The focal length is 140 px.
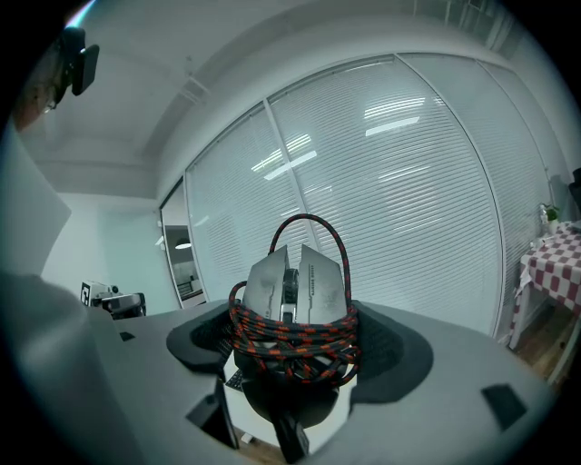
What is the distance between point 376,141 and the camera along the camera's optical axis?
2.131ft

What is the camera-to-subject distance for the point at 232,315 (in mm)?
76

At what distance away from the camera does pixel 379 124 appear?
63.3cm

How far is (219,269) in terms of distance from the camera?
1.087m

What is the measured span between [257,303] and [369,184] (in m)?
0.810

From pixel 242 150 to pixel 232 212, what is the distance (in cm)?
51.9

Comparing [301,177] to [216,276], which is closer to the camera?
[301,177]

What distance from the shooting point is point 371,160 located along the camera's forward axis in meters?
0.667

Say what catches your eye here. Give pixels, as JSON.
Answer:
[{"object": "cord-wrapped mouse", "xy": [299, 278]}]

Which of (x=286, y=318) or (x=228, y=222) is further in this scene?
(x=228, y=222)

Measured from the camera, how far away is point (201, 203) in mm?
1172

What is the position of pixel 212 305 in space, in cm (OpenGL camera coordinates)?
(-5.4, -5.1, -8.0)

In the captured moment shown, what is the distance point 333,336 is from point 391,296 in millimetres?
828

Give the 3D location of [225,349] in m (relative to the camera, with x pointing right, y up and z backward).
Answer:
(-0.044, -0.080, -0.070)

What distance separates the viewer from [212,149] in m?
1.125

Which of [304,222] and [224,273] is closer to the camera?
[304,222]

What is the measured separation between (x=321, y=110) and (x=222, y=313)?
1.159 m

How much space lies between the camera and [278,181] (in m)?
0.870
